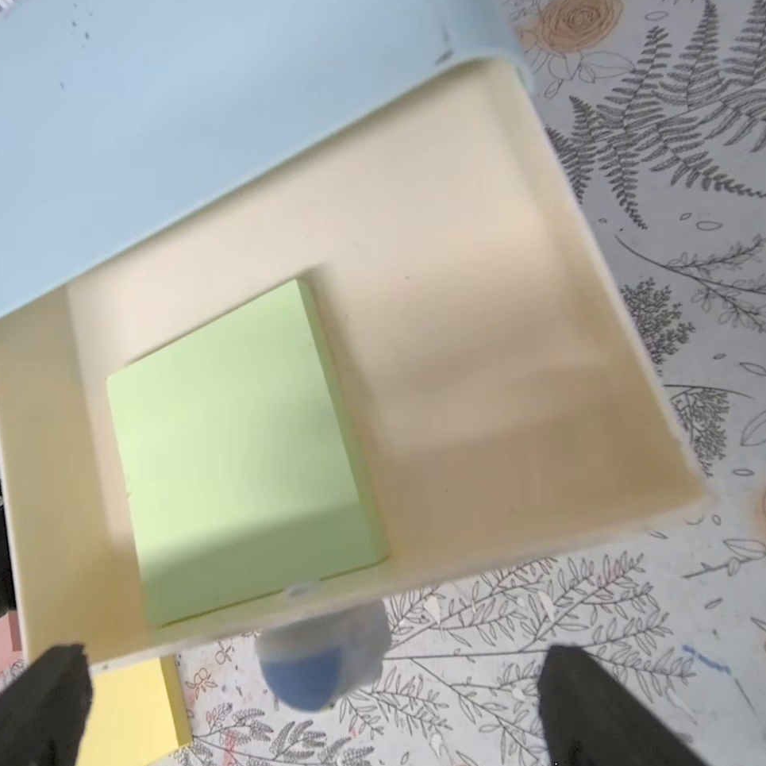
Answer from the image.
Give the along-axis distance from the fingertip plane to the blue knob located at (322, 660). 1.5 cm.
